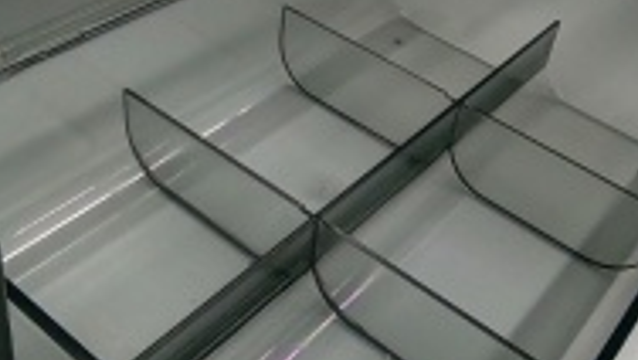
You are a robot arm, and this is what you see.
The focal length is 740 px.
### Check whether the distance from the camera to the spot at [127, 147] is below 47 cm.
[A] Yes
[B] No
A

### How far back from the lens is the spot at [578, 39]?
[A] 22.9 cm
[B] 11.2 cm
A

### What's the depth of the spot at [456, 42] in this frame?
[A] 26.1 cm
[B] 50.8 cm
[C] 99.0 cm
A

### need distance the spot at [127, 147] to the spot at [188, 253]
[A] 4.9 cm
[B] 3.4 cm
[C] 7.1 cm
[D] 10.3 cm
B

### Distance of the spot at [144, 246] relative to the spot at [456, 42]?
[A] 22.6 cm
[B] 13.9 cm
B

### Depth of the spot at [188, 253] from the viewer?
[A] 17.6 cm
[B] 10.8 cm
A

